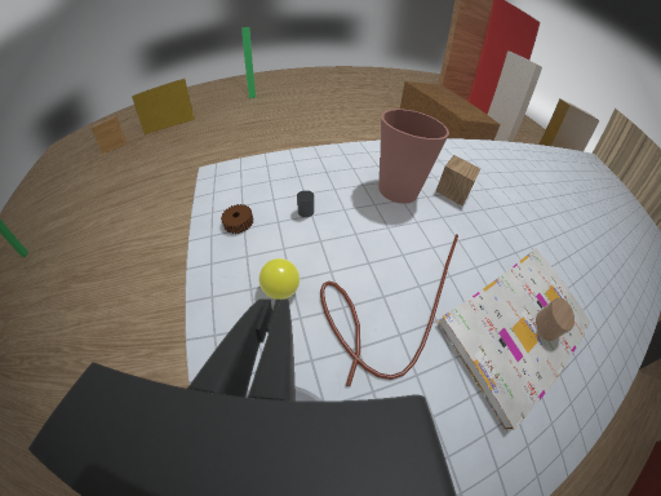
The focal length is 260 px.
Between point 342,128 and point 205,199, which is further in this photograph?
point 342,128

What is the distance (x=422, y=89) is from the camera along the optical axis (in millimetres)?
1161

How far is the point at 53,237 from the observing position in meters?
1.237

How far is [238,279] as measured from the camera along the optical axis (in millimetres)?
263

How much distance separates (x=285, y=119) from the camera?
218.4 cm

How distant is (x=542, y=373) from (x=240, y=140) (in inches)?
88.73

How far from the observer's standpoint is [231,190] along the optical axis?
1.157ft

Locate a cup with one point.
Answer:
(408,153)

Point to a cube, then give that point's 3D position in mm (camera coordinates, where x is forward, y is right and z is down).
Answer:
(457,180), at (331, 183, -98)

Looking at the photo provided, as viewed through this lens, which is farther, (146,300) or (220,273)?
(146,300)

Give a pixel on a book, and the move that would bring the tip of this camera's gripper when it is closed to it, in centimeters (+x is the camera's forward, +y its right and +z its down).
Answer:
(514, 337), offset (9.3, 21.9, 6.7)

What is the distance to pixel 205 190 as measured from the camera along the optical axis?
35.3 cm

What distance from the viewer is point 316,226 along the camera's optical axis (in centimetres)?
31.4

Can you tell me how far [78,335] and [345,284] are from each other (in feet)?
5.077

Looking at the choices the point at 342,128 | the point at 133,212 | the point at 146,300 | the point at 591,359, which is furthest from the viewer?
the point at 342,128

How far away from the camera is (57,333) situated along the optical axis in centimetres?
81.7

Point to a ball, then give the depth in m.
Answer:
(279, 278), 0.224 m

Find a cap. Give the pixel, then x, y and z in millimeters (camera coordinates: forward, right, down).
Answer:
(305, 203), at (303, -30, -53)

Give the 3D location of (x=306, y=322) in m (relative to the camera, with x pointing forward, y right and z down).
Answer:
(0.238, -0.023, 0.071)

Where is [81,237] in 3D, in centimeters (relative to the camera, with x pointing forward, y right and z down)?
(125.1, -180.4, -8.0)

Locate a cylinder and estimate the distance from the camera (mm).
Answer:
(555, 319), 189 mm

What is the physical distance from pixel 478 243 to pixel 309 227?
0.740ft

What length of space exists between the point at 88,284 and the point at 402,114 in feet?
5.714
